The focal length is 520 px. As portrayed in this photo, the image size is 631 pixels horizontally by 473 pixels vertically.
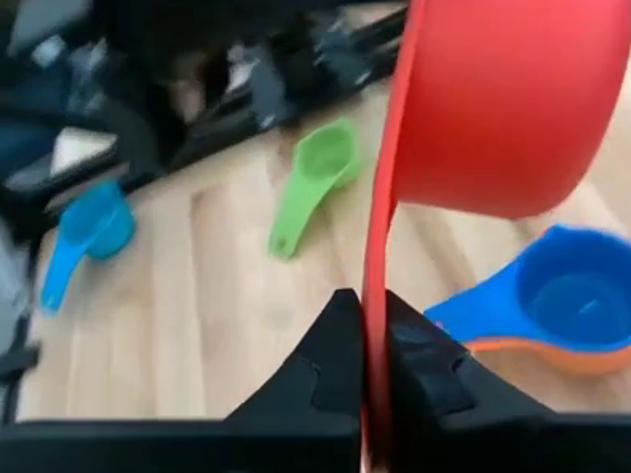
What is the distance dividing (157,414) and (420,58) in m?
0.403

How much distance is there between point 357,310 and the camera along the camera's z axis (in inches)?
3.69

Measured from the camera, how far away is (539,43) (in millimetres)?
99

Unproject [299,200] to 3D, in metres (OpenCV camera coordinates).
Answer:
(-0.014, -0.032, 0.464)

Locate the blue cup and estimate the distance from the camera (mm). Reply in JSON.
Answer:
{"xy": [582, 301], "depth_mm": 335}

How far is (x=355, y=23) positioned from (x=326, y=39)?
0.050 meters

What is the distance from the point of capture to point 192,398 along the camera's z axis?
424 mm

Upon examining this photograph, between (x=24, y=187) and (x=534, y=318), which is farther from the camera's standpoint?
(x=24, y=187)

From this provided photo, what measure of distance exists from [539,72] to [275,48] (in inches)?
17.46

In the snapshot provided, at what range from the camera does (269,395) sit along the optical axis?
6.4cm

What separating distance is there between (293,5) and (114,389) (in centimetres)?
42.1

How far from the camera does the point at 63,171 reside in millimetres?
630

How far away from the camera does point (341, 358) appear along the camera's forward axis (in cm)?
7.4

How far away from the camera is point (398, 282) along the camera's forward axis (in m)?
0.410

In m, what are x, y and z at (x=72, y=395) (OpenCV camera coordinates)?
(-0.219, 0.143, 0.470)

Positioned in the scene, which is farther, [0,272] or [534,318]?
[0,272]

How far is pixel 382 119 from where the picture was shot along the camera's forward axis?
0.509 meters
